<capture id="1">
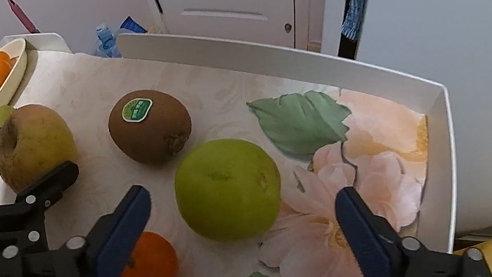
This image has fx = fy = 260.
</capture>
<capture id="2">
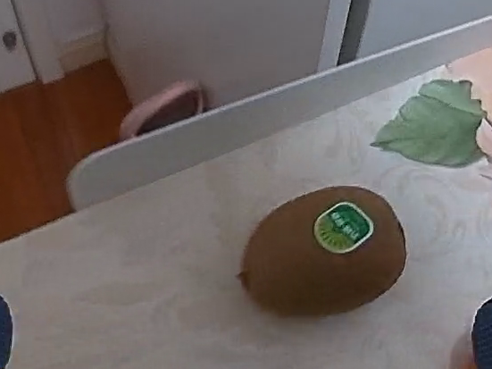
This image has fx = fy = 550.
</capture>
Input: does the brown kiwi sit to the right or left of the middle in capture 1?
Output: Left.
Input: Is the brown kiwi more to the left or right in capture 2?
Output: Right.
